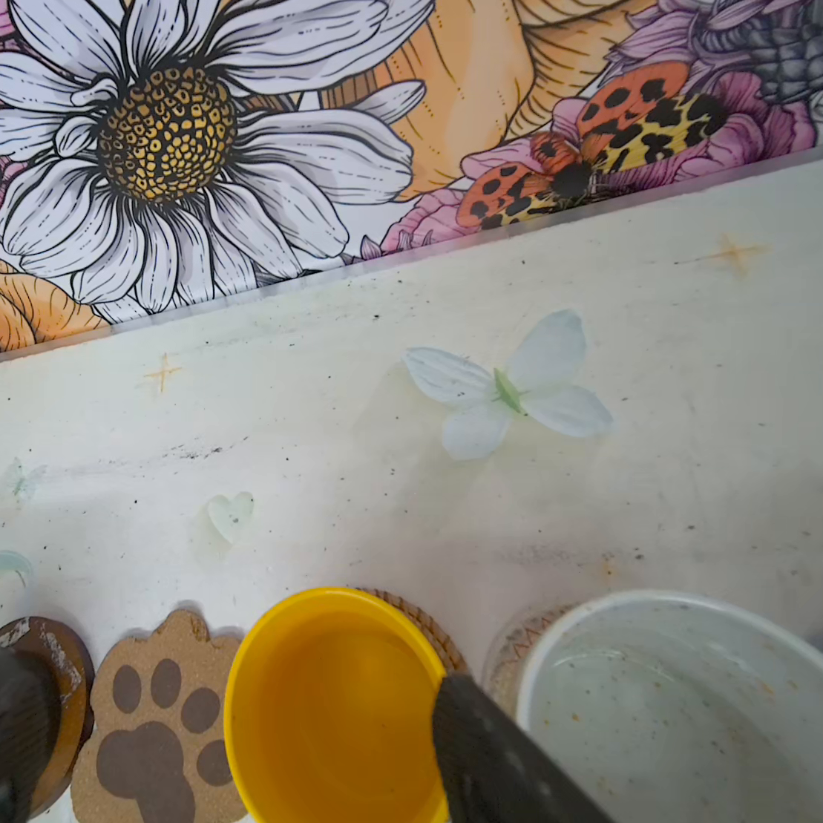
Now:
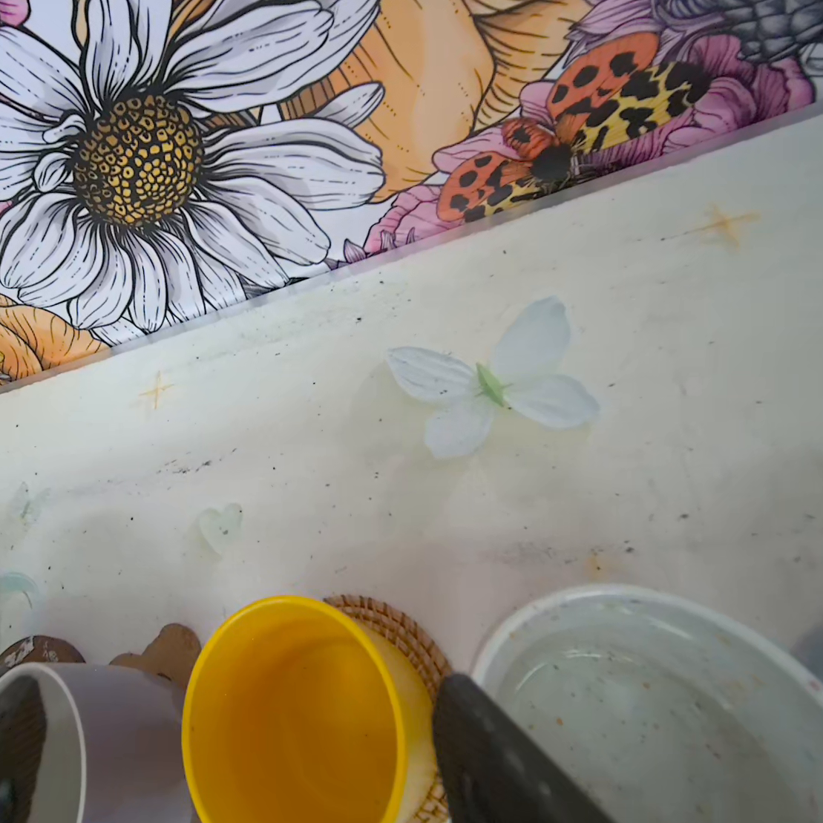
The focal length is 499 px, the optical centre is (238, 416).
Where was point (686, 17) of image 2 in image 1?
[717, 51]
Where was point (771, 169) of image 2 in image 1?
[778, 206]
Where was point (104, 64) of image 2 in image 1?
[146, 29]
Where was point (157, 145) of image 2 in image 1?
[190, 121]
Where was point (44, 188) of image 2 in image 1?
[64, 152]
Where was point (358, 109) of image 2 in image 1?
[397, 106]
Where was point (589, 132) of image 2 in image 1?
[611, 153]
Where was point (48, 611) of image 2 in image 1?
[44, 591]
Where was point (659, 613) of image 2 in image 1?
[704, 618]
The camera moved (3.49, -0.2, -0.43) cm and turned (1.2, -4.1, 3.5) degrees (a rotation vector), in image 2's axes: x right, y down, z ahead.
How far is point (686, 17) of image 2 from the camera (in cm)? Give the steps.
Match in image 1: (717, 51)
Lens distortion: small, but non-square pixels can throw off triangulation
Estimated depth ≈ 26.6 cm
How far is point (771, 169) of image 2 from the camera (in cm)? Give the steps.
Match in image 1: (778, 206)
Lens distortion: small, but non-square pixels can throw off triangulation
Estimated depth ≈ 27.7 cm
